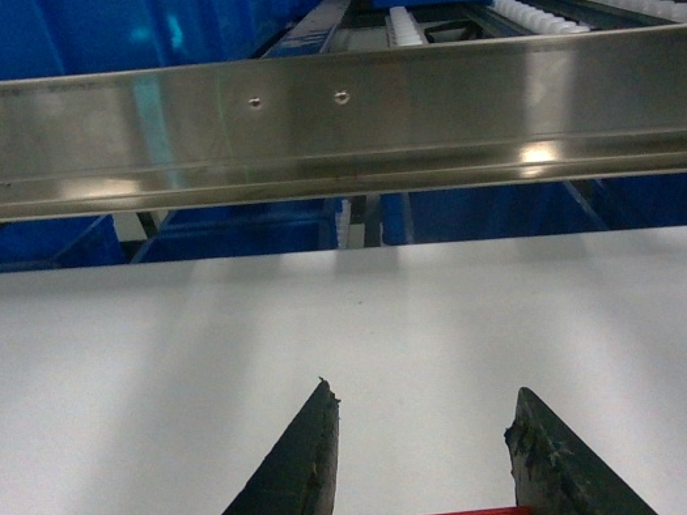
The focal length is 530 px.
Q1. So how far away from us is point <251, 124> in this picture?
[1] 58.9 centimetres
[2] 35.9 centimetres
A1. [2] 35.9 centimetres

Q2. So how far away from us is point <369, 417> in this picture?
[1] 50.4 centimetres
[2] 33.6 centimetres
[3] 75.6 centimetres
A2. [2] 33.6 centimetres

Q3. So how far away from us is point <272, 396> in this picture?
[1] 35.9 centimetres
[2] 19.6 centimetres
[3] 10.7 centimetres
[4] 5.9 centimetres
A3. [1] 35.9 centimetres

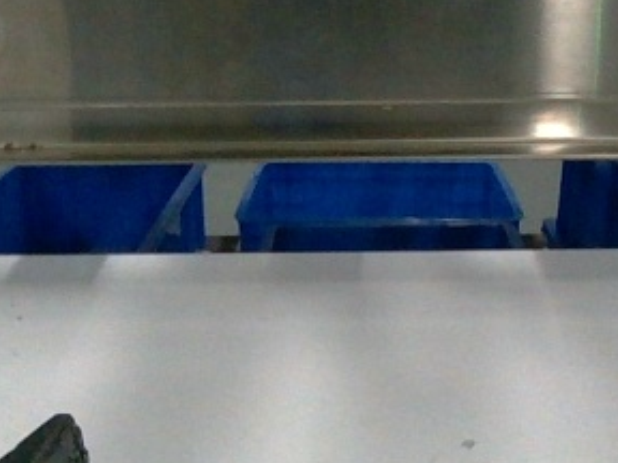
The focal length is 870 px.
Q4. So how far away from us is point <9, 80> in this picture?
[1] 46.5 centimetres
[2] 25.2 centimetres
[3] 85.8 centimetres
A4. [1] 46.5 centimetres

Q5. So how far away from us is point <365, 419> in this picture?
[1] 89.4 centimetres
[2] 41.0 centimetres
A5. [2] 41.0 centimetres

Q6. So how far away from us is point <348, 346> in this picture?
[1] 87.2 centimetres
[2] 13.0 centimetres
[3] 46.3 centimetres
[4] 24.5 centimetres
A6. [3] 46.3 centimetres

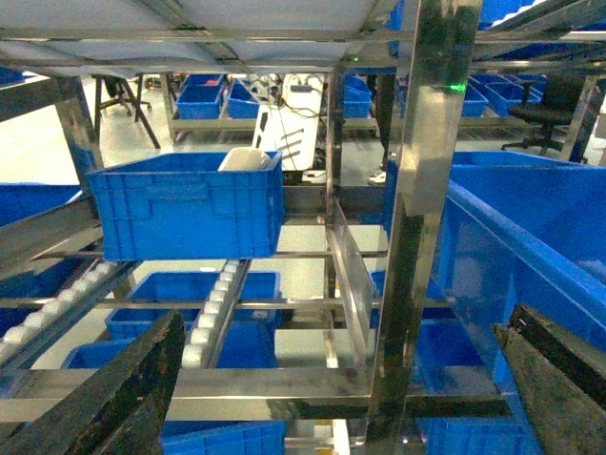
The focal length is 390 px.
Q7. So how far away from us is point <191, 403> in this picture?
[1] 73.6 centimetres
[2] 40.1 centimetres
[3] 247.9 centimetres
[4] 135.1 centimetres
A7. [2] 40.1 centimetres

Q8. So how far away from us is point <451, 296> in this picture?
[1] 24.2 centimetres
[2] 50.3 centimetres
[3] 11.7 centimetres
[4] 104.3 centimetres
A8. [2] 50.3 centimetres

Q9. So how far away from us is point <549, 304> in this picture?
[1] 48.2 centimetres
[2] 28.2 centimetres
A9. [2] 28.2 centimetres

